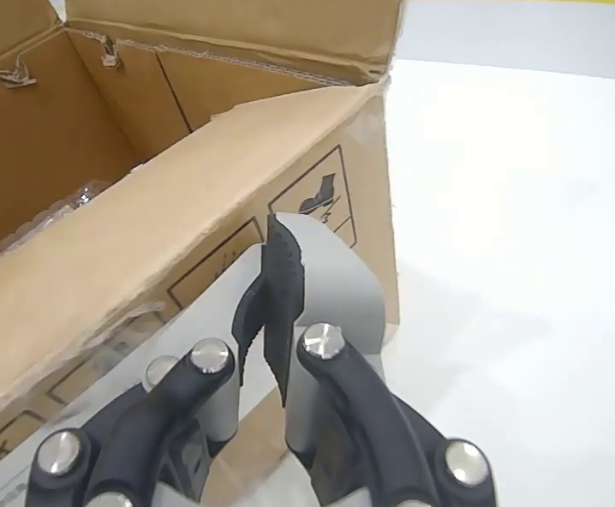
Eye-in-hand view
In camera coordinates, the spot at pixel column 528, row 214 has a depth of 29 cm.
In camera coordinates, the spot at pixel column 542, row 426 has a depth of 21 cm.
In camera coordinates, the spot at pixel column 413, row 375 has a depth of 24 cm.
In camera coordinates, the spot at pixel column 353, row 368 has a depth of 8 cm.
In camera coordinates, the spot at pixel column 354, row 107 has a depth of 14 cm.
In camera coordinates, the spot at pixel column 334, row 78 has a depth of 16 cm.
